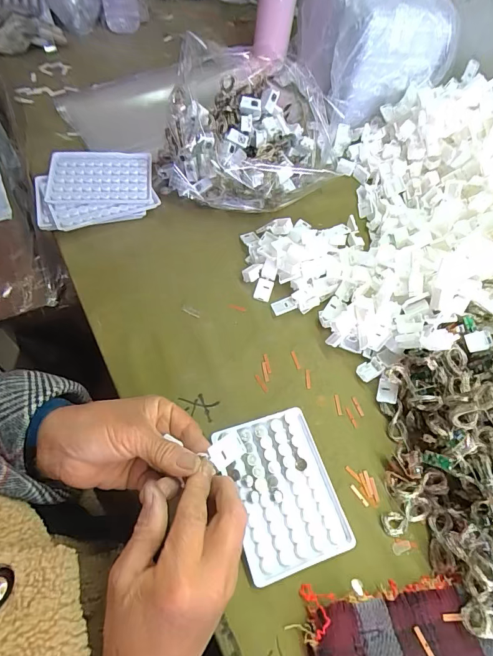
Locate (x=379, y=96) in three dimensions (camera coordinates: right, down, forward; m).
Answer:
(0.206, -0.359, 0.583)

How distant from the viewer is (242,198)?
1.615 feet

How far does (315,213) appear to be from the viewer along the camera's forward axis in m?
0.539

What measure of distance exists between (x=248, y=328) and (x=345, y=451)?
16.3 centimetres

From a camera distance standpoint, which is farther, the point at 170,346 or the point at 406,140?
the point at 406,140

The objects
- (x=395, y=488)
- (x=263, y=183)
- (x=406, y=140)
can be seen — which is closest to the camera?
(x=395, y=488)

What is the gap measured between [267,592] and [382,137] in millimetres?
607

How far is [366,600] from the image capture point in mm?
301

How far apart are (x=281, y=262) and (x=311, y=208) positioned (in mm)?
146

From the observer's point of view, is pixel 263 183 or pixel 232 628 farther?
pixel 263 183

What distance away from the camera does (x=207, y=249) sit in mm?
479

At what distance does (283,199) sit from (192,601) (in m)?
0.440

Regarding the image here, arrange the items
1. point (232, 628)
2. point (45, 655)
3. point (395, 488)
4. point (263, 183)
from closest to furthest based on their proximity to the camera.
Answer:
1. point (45, 655)
2. point (232, 628)
3. point (395, 488)
4. point (263, 183)

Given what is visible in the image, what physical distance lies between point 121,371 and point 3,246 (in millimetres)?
282

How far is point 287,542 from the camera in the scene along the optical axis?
32.4 cm

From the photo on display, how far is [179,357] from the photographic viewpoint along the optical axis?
0.400m

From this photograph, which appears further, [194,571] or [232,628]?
[232,628]

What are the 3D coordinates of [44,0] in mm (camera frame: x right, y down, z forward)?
(-387, -630, 723)

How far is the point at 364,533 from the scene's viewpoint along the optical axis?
0.336m

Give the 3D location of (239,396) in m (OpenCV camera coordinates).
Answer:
(-0.007, 0.070, 0.390)

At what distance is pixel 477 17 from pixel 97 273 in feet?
2.178

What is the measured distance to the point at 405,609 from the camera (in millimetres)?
299

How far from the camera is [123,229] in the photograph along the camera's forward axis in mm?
489
